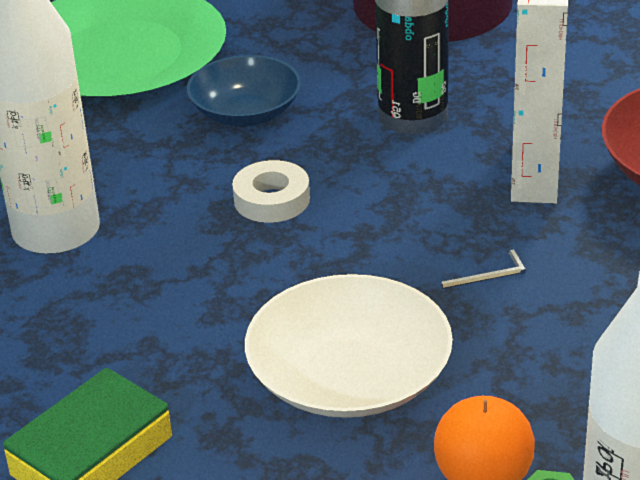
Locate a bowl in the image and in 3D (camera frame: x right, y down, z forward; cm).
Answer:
(244,89), at (-7.2, -14.4, 155.8)

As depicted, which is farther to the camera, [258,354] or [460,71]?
[460,71]

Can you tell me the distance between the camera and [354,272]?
1.336m

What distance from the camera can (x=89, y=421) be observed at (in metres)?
1.160

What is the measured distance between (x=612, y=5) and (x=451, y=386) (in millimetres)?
601

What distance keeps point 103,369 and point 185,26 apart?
21.55 inches

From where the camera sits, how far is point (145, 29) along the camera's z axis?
5.448ft

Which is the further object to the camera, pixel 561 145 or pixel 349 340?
pixel 561 145

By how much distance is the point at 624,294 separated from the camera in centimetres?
129.8

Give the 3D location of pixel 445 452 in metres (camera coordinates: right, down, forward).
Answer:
(0.085, 0.144, 1.106)

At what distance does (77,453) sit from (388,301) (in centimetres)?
27.8

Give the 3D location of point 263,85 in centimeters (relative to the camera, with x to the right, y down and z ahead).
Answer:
(-5.4, -14.8, 155.7)

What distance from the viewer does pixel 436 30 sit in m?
1.436

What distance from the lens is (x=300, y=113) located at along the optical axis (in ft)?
5.020

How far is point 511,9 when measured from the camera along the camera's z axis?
1.669 m

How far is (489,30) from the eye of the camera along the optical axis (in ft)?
5.368

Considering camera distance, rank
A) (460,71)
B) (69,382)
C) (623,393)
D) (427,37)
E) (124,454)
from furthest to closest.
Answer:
(460,71) → (427,37) → (69,382) → (124,454) → (623,393)

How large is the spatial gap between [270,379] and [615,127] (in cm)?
42.1
